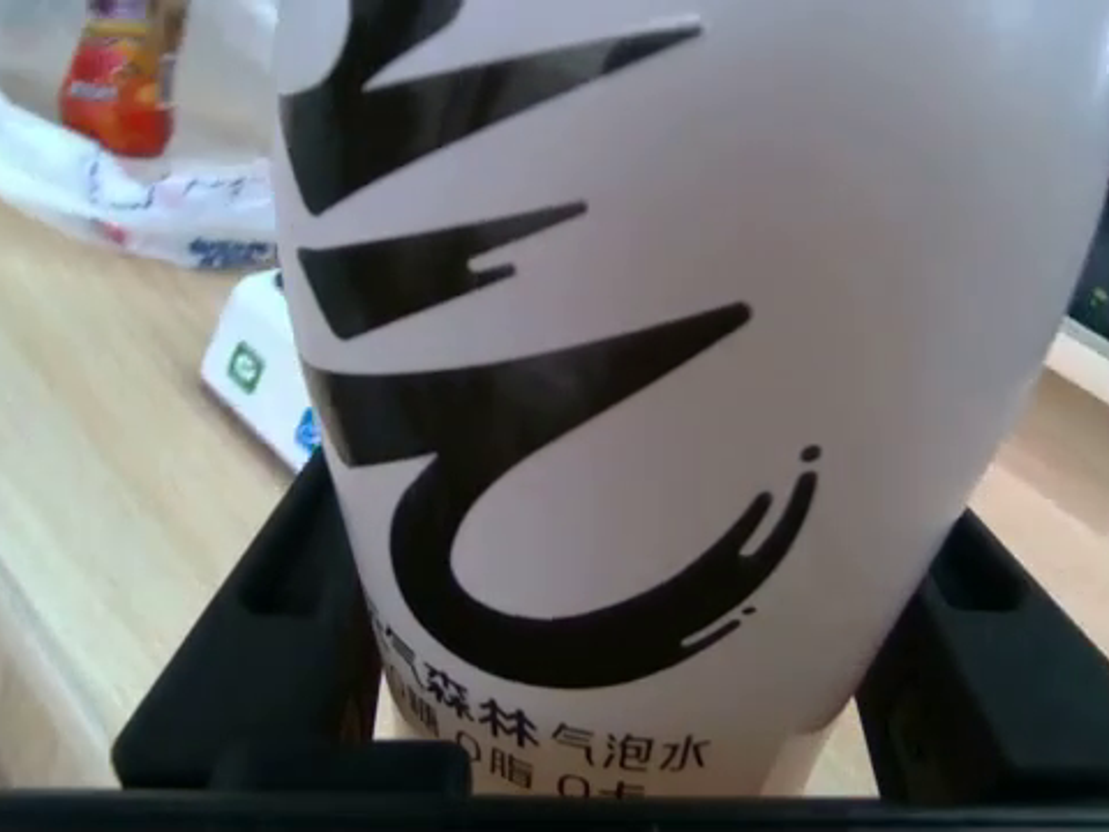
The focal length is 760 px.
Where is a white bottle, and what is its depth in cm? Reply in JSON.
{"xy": [712, 396], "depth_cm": 5.6}
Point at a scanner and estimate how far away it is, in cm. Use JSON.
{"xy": [264, 380], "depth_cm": 31.9}
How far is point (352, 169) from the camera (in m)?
0.056
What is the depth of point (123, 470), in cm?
28.7
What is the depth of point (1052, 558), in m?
0.501
